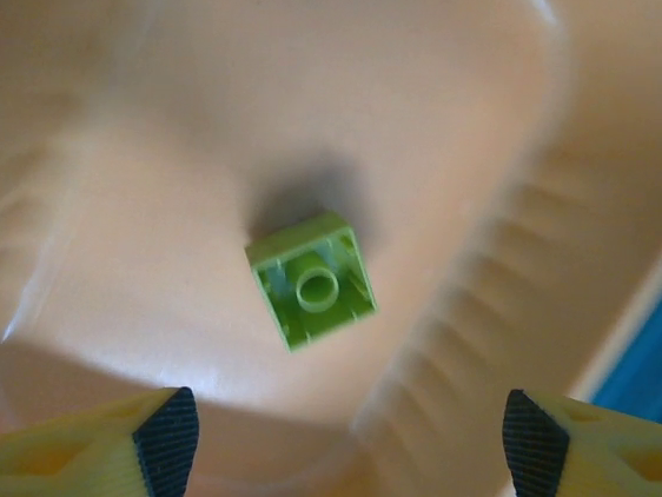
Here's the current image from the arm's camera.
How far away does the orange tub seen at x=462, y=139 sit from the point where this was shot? Roughly 16.4 centimeters.
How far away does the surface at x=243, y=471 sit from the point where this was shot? Roughly 18.7 centimeters.
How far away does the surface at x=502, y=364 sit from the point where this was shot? Roughly 15.2 centimeters.
